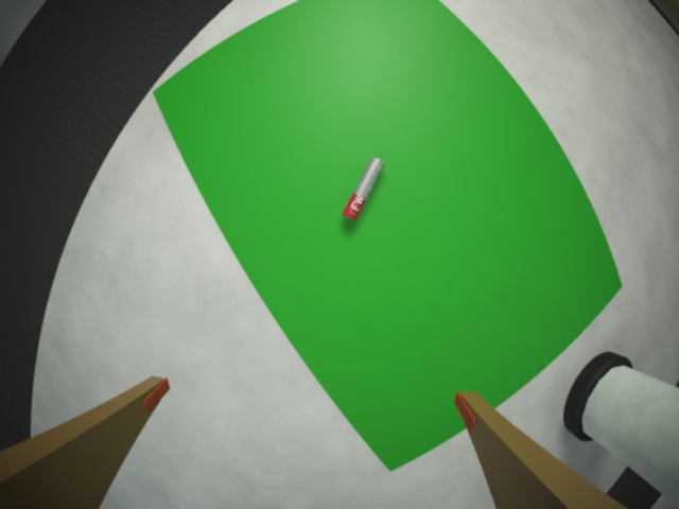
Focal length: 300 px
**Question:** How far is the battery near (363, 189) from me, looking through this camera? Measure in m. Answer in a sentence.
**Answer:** I'd estimate 0.188 metres.

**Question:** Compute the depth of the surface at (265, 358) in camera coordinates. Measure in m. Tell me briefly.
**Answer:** 0.200 metres, roughly.

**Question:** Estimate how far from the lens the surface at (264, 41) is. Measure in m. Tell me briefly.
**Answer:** Around 0.201 metres.

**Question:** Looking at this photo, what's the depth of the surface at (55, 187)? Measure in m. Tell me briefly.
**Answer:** 1.161 metres, roughly.

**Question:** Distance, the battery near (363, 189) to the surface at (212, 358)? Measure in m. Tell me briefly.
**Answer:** Best guess: 0.165 metres.

